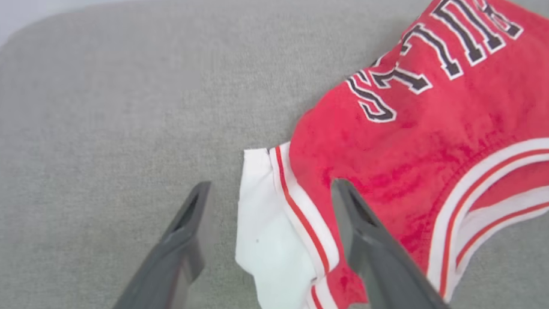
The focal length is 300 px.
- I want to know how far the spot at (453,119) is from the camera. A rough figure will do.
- 20 cm
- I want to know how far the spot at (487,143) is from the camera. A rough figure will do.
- 20 cm
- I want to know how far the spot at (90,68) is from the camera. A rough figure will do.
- 28 cm
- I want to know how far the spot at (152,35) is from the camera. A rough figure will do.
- 30 cm
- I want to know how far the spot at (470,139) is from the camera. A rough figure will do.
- 20 cm
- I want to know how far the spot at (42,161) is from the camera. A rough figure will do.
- 24 cm
